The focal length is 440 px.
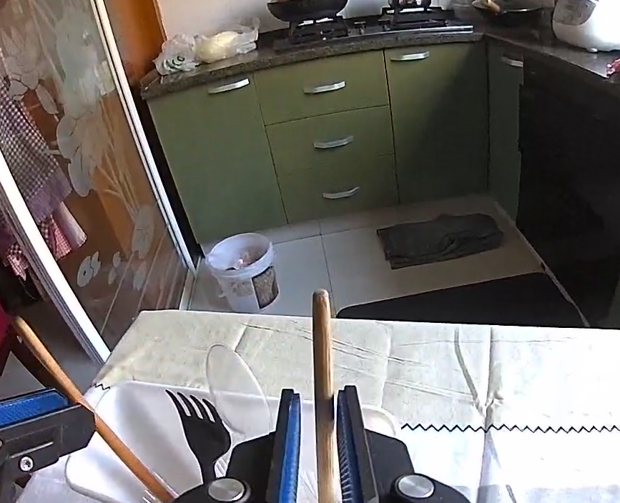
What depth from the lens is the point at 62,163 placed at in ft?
3.093

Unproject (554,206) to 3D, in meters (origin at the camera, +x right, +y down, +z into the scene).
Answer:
(0.764, -0.157, 1.232)

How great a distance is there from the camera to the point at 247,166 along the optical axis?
167.5 centimetres

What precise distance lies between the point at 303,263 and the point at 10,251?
3.585ft

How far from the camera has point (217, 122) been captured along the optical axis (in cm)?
155.4

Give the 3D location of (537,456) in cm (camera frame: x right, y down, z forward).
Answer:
(17.1, 14.9, 27.2)

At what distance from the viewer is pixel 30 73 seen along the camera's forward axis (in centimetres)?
81.4

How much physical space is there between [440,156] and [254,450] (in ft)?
5.693

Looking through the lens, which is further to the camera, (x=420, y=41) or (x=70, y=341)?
(x=70, y=341)

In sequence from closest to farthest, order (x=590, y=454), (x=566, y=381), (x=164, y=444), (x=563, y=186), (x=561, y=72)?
(x=164, y=444) < (x=590, y=454) < (x=566, y=381) < (x=561, y=72) < (x=563, y=186)

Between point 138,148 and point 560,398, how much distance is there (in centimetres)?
148.3

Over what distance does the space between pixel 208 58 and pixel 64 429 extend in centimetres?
171.6

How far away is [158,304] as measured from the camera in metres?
1.381

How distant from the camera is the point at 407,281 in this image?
61.27 inches

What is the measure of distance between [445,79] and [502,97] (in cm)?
21.9

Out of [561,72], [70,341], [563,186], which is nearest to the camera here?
[561,72]

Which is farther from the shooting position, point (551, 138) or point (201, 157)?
point (201, 157)

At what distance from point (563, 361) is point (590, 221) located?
2.973ft

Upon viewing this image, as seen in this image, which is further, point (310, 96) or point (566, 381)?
point (310, 96)

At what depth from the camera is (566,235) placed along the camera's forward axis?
1190 mm

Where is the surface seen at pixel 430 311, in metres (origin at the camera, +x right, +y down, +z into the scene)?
(0.396, 0.193, 1.399)

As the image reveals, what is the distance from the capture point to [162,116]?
4.962 ft

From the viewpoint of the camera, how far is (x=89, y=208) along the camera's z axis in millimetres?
1046
